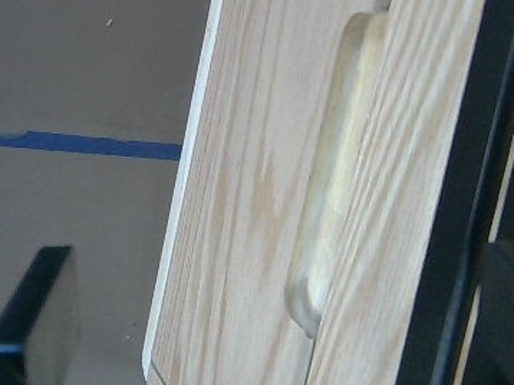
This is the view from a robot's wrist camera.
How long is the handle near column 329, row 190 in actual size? I make the handle near column 329, row 190 about 12.5 cm.
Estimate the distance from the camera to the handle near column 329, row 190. 26.4 cm.
